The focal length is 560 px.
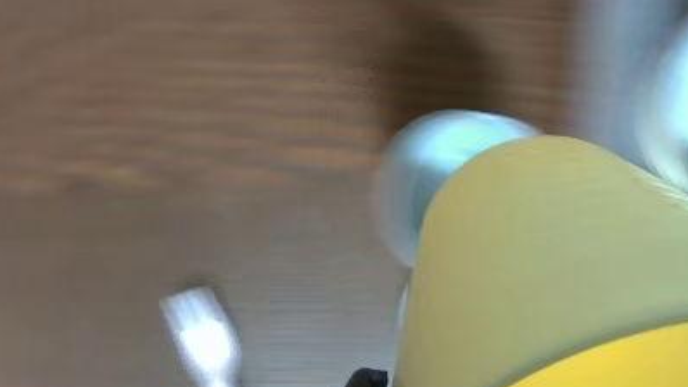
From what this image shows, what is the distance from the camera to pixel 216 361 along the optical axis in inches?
12.90

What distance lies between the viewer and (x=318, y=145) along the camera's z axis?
0.329m

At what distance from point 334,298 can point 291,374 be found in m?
0.052

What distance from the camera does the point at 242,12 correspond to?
328mm

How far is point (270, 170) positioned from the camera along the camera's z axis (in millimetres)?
329

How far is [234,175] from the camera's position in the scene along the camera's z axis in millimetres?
330

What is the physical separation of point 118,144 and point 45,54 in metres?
0.065

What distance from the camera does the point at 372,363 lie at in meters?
0.331

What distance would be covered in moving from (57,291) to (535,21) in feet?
1.047

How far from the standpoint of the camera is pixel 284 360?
33.1 centimetres

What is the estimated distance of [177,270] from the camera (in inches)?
13.02

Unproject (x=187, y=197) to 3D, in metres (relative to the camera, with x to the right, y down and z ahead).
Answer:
(-0.089, 0.003, 0.330)

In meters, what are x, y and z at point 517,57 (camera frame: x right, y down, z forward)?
(0.103, -0.080, 0.327)

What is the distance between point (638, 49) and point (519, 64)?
7.4 cm

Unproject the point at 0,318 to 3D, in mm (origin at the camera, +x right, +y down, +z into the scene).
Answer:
(-196, 72, 332)

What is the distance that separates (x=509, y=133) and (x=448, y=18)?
10.7 cm

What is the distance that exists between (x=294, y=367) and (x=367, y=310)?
54 mm

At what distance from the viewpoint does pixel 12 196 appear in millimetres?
330
